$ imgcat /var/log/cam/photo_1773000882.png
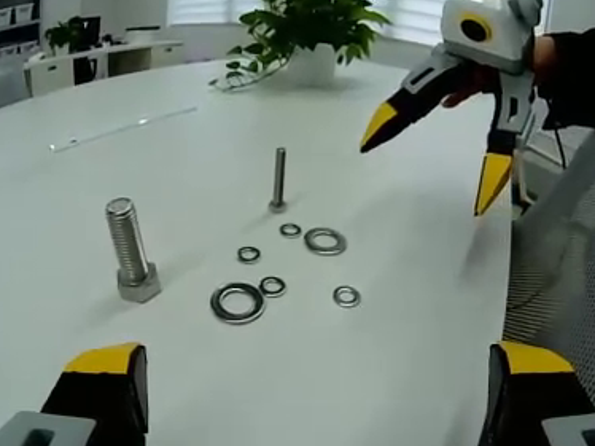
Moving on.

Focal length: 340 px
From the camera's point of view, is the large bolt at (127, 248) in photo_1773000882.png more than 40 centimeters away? no
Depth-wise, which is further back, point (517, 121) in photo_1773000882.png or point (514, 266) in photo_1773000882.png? point (514, 266) in photo_1773000882.png
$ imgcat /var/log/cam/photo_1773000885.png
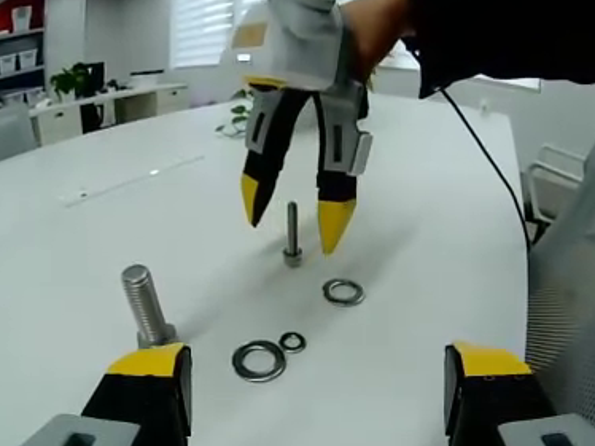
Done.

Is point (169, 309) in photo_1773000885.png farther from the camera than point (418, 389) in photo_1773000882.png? yes
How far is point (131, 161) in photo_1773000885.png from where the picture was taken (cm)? 63.4 centimeters
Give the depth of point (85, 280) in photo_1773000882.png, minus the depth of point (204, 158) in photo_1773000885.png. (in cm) -42.6 centimeters
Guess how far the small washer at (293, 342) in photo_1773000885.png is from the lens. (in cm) 22.9 centimeters
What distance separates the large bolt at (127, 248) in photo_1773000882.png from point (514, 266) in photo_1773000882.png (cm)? 35.0 centimeters
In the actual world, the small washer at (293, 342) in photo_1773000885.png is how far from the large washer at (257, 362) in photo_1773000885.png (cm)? 3.1 centimeters
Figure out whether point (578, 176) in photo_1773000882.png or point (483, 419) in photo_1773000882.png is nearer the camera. point (483, 419) in photo_1773000882.png
